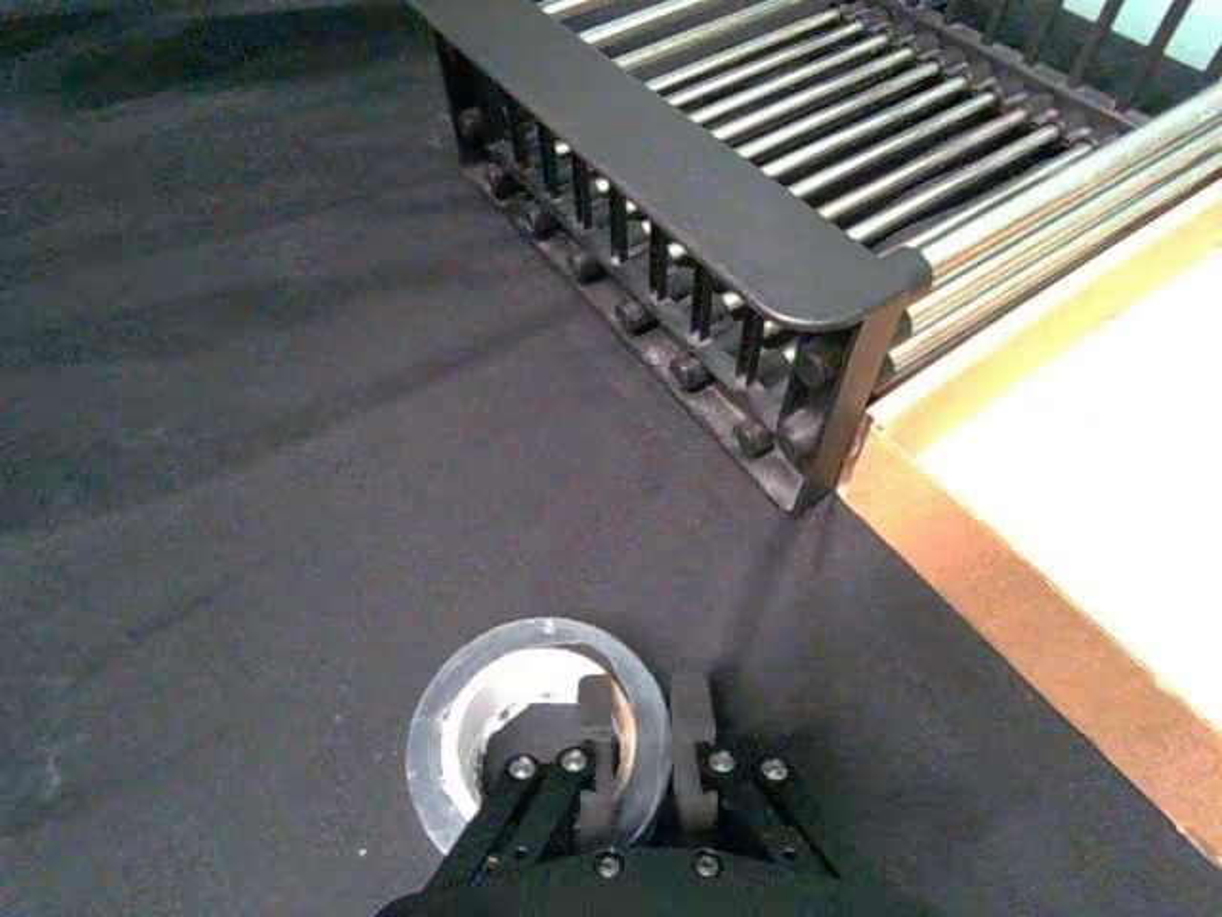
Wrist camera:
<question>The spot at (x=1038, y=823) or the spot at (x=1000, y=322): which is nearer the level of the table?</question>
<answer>the spot at (x=1038, y=823)</answer>
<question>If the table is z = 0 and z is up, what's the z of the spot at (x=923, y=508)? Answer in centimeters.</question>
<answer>2.4cm</answer>
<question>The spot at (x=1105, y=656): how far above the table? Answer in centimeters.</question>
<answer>2.9cm</answer>
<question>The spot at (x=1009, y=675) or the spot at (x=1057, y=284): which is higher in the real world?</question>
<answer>the spot at (x=1057, y=284)</answer>
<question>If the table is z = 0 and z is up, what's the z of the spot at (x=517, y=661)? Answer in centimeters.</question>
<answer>2.1cm</answer>
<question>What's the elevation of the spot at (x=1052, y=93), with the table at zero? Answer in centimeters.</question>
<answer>1.6cm</answer>
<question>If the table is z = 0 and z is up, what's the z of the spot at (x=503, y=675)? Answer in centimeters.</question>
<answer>1.9cm</answer>
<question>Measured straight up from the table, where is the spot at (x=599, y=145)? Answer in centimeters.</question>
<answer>8.7cm</answer>
